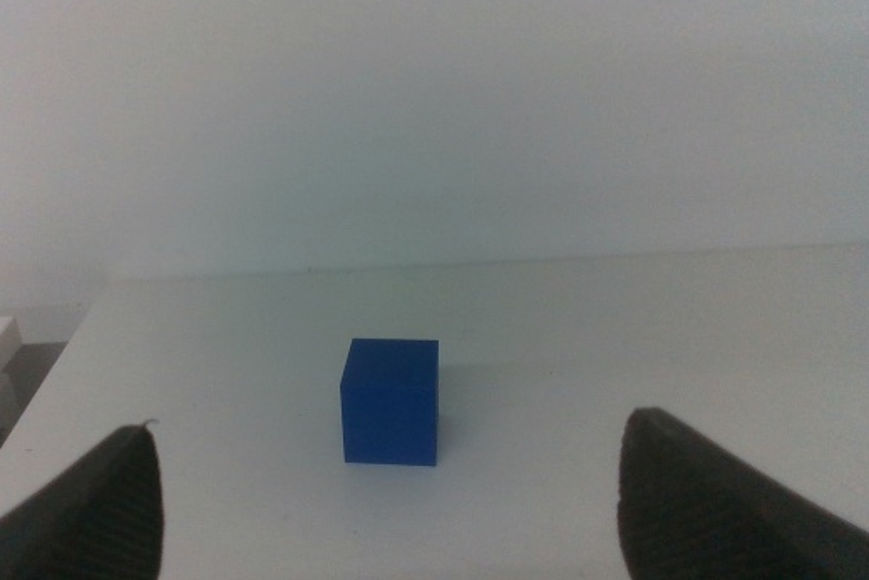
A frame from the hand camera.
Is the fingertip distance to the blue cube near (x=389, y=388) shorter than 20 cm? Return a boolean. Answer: false
